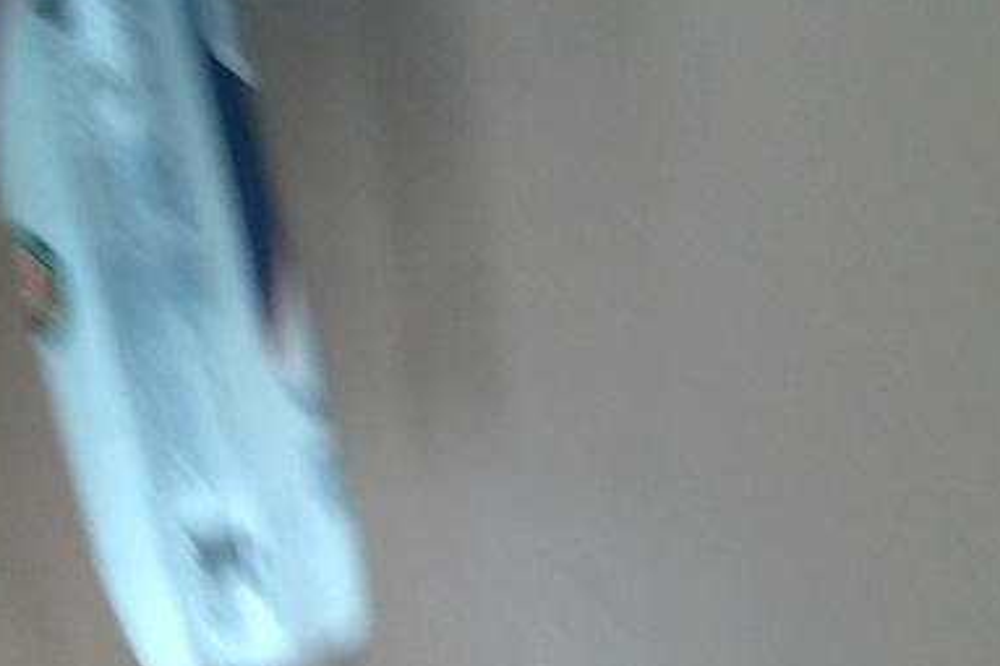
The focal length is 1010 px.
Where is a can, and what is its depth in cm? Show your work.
Location: (163, 304)
Edges: (22, 298), (283, 236)
Span in pixels = √((283 - 22)² + (298 - 236)²) = 268 px
Physical span ≈ 7.1 cm
Depth = focal length · physical span / span in pixels = 1010 · 7.1 / 268 = 26.8 cm
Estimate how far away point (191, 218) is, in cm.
25.6
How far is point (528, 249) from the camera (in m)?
0.320
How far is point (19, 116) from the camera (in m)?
0.249
